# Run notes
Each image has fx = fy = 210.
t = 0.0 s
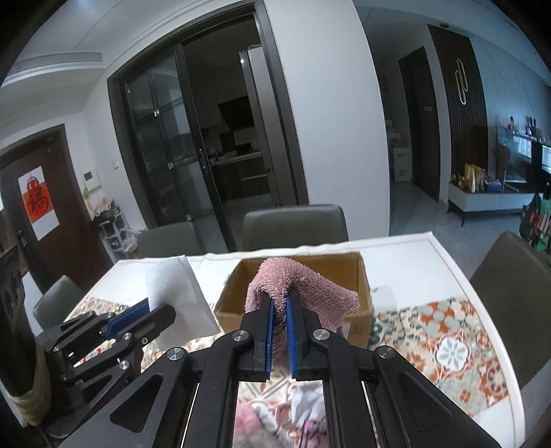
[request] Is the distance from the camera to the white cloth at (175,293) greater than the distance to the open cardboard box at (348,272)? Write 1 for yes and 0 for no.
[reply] 0
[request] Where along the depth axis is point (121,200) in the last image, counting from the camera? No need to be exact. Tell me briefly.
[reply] The depth is 1.7m.
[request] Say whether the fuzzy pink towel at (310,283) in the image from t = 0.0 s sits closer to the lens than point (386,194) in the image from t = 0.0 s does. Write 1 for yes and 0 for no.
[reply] 1
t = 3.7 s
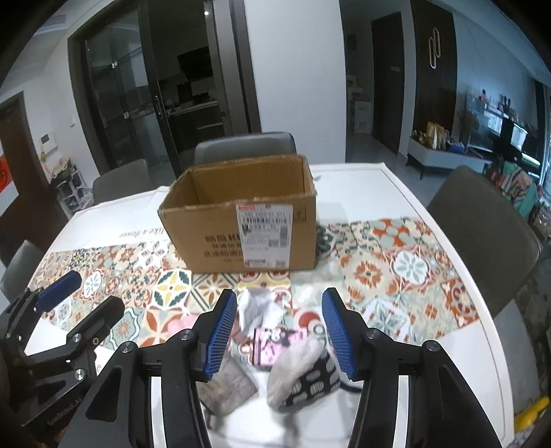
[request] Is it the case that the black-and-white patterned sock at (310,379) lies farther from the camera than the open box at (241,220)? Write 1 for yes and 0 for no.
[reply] 0
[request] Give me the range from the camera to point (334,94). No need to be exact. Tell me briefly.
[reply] Approximately 1.1m.
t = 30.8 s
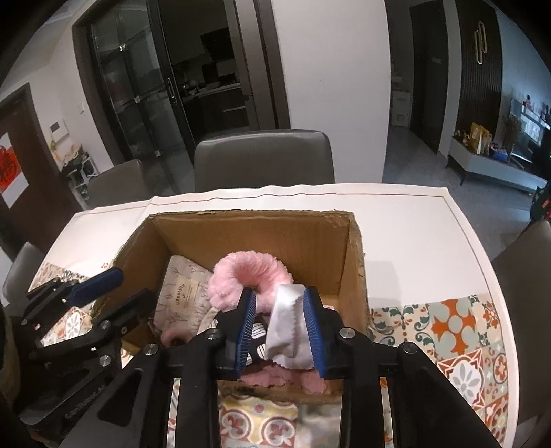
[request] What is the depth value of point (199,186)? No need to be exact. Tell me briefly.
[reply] 0.5m or so.
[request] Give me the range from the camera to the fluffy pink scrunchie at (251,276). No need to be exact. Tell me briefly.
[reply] The camera is 0.2m from the fluffy pink scrunchie at (251,276).
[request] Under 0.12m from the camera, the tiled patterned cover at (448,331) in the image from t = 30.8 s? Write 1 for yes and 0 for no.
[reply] 0
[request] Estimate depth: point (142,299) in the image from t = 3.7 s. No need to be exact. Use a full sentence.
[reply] Point (142,299) in the image from t = 3.7 s sits about 0.3m away.
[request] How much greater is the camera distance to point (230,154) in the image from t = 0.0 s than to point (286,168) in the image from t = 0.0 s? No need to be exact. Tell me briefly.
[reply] 2.1m behind.
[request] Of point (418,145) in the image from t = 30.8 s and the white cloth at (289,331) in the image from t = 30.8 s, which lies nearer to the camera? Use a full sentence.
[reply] The white cloth at (289,331) in the image from t = 30.8 s is closer.
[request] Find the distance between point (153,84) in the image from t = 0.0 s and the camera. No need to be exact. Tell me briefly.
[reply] Roughly 1.2m from the viewpoint.
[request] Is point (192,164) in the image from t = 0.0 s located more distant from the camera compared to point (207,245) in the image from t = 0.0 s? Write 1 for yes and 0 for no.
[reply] 0
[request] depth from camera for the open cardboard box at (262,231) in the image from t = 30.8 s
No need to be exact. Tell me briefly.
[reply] Roughly 0.2m.
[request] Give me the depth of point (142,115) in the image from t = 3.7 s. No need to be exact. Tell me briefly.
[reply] 1.2m or so.
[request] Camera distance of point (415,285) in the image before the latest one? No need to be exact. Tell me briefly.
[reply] Roughly 0.3m from the viewpoint.
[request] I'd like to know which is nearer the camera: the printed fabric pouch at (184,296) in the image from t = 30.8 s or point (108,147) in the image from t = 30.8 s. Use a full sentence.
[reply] The printed fabric pouch at (184,296) in the image from t = 30.8 s is the nearer one.
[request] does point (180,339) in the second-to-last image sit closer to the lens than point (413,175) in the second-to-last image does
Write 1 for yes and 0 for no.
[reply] 1
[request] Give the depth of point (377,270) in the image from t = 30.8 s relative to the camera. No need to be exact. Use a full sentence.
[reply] Point (377,270) in the image from t = 30.8 s sits about 0.3m away.
